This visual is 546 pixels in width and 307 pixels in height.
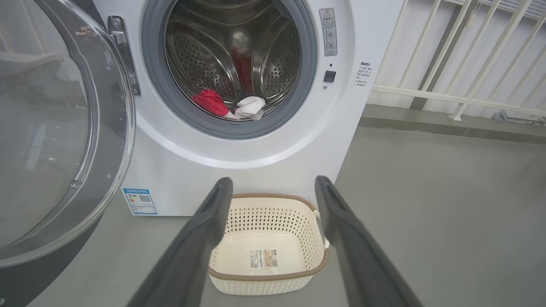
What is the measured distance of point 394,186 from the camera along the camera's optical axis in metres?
0.955

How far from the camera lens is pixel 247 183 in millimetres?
593

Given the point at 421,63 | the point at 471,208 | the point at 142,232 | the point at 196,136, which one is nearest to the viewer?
the point at 196,136

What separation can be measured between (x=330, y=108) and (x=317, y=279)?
46.5 cm

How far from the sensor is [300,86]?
45.7cm

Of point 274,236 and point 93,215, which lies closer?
point 93,215

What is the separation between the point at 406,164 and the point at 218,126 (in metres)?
1.061

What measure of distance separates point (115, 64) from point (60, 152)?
0.158 meters

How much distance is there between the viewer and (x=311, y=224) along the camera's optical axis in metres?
0.588

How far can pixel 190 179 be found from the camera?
56.4 centimetres

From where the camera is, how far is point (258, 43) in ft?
2.310

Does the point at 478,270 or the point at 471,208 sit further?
the point at 471,208

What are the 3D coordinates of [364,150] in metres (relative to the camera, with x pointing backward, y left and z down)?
(-1.189, -0.522, -0.081)

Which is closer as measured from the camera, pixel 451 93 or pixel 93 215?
pixel 93 215

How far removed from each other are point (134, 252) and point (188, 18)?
73.0 centimetres

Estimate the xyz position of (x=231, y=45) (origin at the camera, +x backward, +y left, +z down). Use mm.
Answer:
(-701, 147, -412)

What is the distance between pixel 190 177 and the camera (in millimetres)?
560

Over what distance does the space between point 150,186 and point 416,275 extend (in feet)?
2.711

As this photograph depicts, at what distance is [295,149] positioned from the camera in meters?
0.541

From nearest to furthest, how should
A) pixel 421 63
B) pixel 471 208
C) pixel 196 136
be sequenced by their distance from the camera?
pixel 196 136 < pixel 471 208 < pixel 421 63

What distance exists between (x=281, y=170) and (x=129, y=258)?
48.9 centimetres

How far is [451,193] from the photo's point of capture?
0.960 m

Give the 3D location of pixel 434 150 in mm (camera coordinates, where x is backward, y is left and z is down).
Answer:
(-1297, -1025, -94)
